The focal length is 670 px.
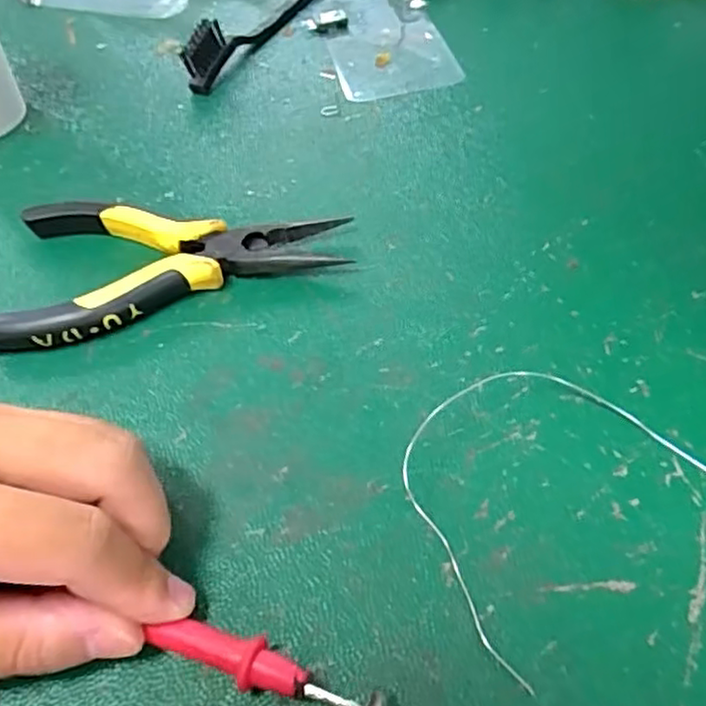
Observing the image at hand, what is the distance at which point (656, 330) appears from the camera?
0.261 meters

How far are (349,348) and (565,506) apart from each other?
0.103 meters

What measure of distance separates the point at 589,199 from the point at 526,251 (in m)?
0.048

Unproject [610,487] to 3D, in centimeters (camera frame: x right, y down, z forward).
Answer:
(8.7, 4.5, 22.2)

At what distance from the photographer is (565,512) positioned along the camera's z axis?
0.218 m

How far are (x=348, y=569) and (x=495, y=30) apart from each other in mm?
347

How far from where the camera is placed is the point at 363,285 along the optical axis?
29.1 centimetres

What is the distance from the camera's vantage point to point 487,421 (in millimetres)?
243

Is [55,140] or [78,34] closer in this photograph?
[55,140]

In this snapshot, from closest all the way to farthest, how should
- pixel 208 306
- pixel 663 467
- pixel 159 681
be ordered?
1. pixel 159 681
2. pixel 663 467
3. pixel 208 306

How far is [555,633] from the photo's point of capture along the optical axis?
0.645 ft

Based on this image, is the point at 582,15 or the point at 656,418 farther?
the point at 582,15

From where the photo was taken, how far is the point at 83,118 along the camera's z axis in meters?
0.396

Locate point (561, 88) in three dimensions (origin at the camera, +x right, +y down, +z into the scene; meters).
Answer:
(0.121, -0.153, 0.377)

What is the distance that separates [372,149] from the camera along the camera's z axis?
1.149ft

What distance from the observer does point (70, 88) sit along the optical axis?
0.418 m

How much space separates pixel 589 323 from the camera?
0.265 metres

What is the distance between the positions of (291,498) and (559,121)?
251mm

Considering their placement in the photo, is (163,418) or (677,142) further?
(677,142)

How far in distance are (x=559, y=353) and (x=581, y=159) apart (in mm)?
129

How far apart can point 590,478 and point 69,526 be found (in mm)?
160

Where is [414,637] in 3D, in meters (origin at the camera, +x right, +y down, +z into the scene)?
(0.018, 0.085, 0.202)

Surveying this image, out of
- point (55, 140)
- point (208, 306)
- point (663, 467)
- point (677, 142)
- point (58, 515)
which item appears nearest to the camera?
point (58, 515)
